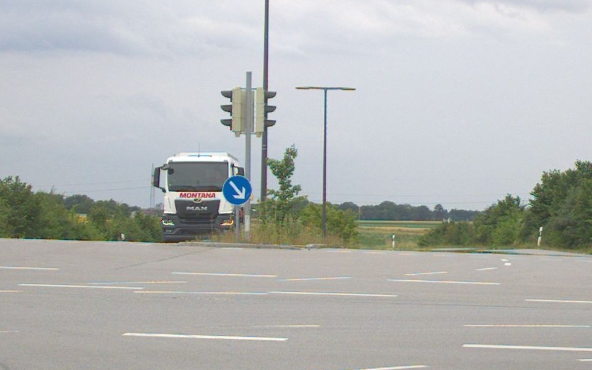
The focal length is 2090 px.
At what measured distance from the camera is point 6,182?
76085mm

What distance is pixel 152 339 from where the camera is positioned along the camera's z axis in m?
17.8

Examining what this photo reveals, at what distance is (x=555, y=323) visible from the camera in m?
20.3

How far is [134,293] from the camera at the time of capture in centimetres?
2357
